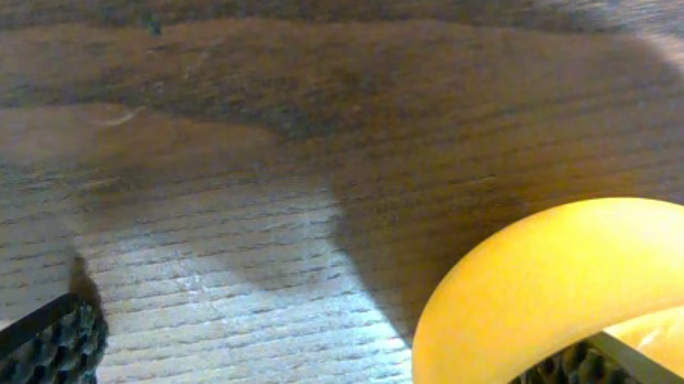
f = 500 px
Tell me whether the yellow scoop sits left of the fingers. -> No
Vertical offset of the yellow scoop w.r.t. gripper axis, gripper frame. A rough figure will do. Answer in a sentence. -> In tool coordinates, the vertical delta from the gripper's pointing axis to the yellow scoop is 0.03m up.
